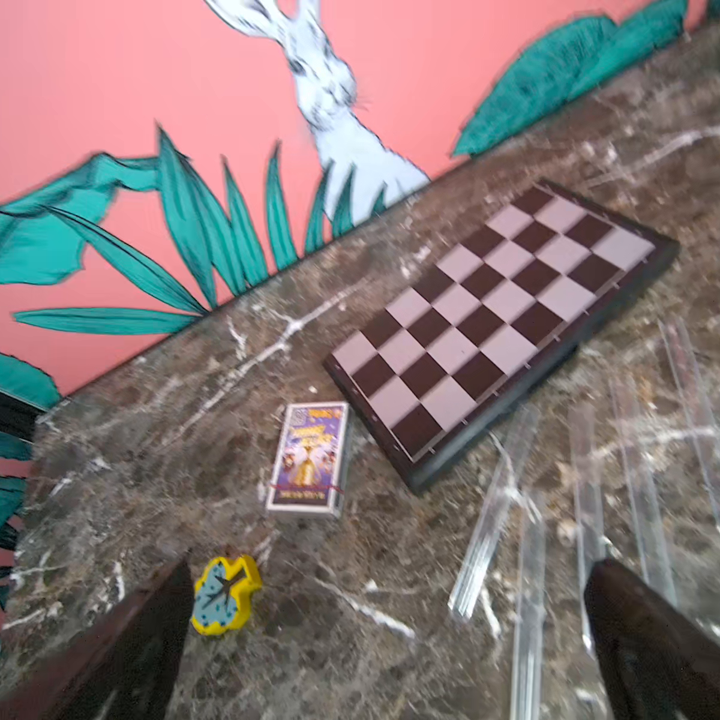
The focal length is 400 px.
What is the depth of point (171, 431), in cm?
43.3
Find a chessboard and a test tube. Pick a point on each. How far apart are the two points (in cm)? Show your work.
Chessboard: at (531, 283), depth ≈ 34.6 cm
Test tube: at (522, 428), depth ≈ 31.5 cm
Difference in the image plane ≈ 11.2 cm
Depth difference = 34.6 − 31.5 = 3.1 cm
Straight-line distance = √(difference in the image plane² + depth difference²) = √(11.2² + 3.1²) = 11.6 cm
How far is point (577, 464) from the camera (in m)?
0.292
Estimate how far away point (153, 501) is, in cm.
39.4
